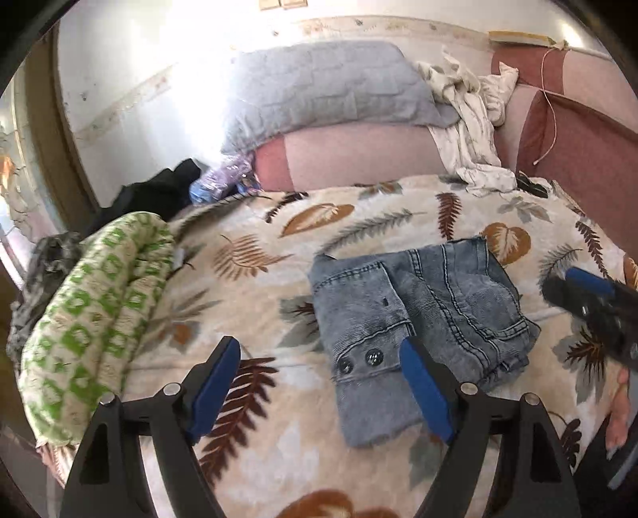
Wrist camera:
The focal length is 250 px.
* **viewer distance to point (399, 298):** 20.7 cm
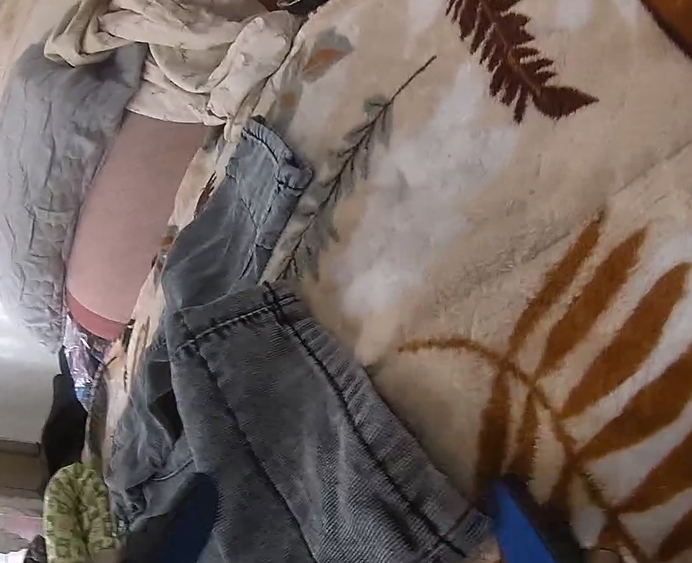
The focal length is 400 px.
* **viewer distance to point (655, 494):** 6.3 cm
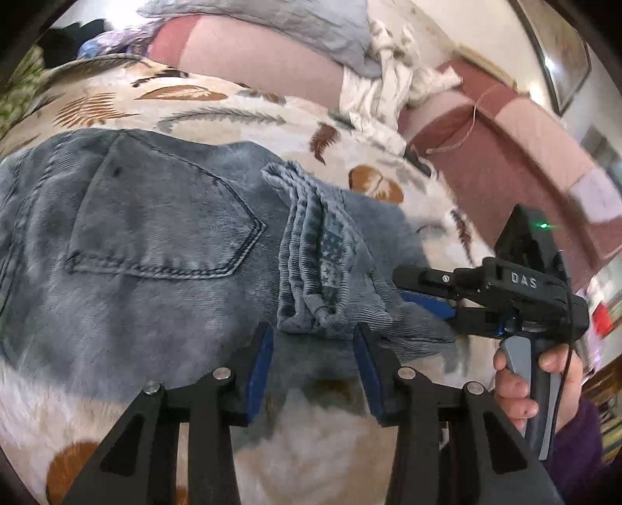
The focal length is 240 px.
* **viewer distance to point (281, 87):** 45.7 cm
